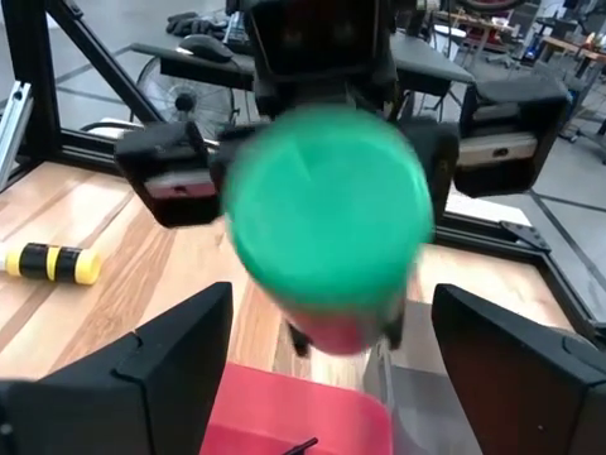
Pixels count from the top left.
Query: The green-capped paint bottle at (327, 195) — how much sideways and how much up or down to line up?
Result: 0.6 cm left, 3.8 cm up
